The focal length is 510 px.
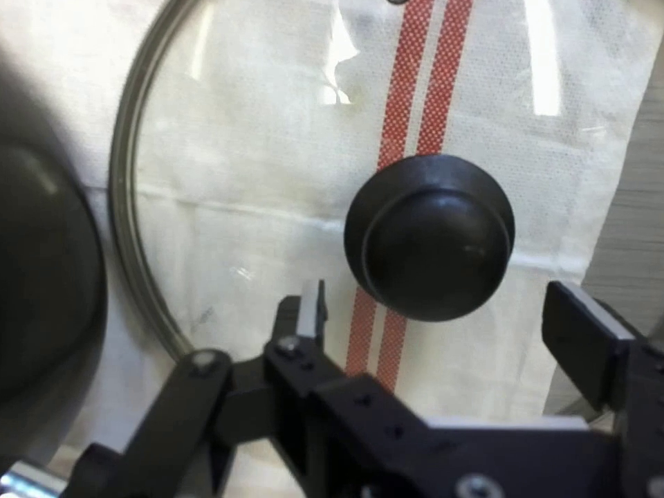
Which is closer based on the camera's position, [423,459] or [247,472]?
[423,459]

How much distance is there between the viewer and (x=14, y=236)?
0.440ft

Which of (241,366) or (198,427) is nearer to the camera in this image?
(198,427)

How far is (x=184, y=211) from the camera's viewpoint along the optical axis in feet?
0.710

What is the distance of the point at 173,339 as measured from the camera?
0.230 m

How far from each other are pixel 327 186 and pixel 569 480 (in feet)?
0.485

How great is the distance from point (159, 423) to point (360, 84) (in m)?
0.147

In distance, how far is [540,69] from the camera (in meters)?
0.192

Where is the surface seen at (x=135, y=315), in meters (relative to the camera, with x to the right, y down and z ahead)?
(-0.089, 0.030, 0.233)

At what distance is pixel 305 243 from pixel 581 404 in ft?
0.489

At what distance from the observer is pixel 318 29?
0.193 m

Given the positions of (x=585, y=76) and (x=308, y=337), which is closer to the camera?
(x=308, y=337)

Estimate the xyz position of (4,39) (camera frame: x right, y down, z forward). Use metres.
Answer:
(-0.126, -0.081, 0.198)

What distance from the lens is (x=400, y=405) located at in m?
0.094

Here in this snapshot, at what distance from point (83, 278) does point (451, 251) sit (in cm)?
12.1

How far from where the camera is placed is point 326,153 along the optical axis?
0.677ft

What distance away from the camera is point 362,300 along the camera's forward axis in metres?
0.224

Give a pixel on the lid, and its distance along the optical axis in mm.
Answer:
(438, 242), 156 mm
